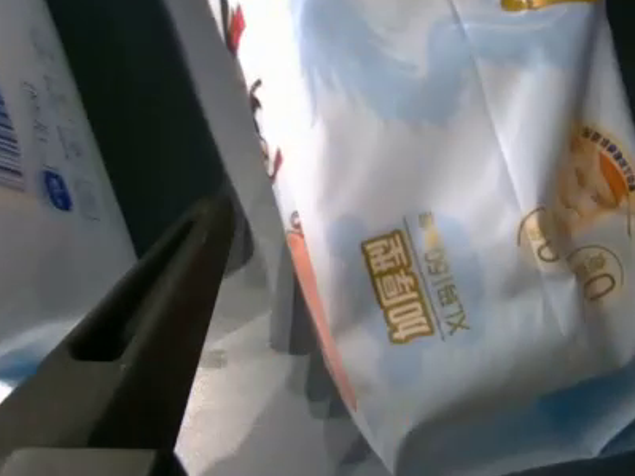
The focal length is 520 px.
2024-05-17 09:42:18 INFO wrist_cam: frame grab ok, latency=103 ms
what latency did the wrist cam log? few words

103 ms

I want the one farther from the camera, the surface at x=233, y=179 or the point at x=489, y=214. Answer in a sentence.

In this photo, of the surface at x=233, y=179 and the point at x=489, y=214, the more distant one is the surface at x=233, y=179.

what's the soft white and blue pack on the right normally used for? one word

Wiping

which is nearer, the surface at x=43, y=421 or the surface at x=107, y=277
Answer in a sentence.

In the comparison between the surface at x=43, y=421 and the surface at x=107, y=277, the closer to the camera is the surface at x=43, y=421.

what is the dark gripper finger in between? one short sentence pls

The gripper finger is between the two plastic packs.

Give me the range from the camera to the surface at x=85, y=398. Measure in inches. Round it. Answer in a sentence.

The camera is separated from the surface at x=85, y=398 by 3 inches.

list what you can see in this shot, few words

two soft plastic packs, dark gripper finger, pale surface

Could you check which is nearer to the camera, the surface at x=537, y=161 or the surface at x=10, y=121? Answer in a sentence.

Looking at the surface at x=537, y=161 and the surface at x=10, y=121, the camera sits closer to the surface at x=537, y=161.

